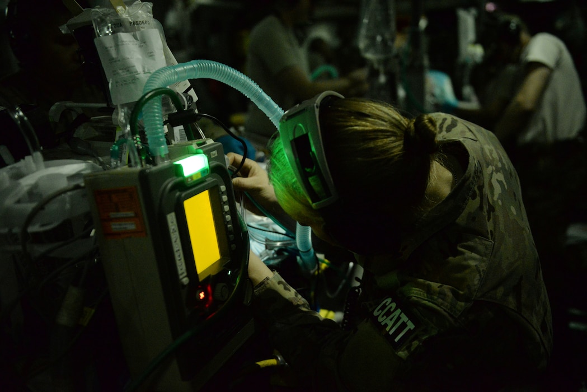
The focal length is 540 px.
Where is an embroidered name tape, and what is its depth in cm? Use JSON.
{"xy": [394, 322], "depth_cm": 85.1}
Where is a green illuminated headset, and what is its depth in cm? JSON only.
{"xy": [309, 149], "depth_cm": 81.2}
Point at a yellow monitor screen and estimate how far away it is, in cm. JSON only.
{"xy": [202, 235], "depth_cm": 85.7}
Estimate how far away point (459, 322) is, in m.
0.828
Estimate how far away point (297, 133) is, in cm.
81.8
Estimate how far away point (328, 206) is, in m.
0.822
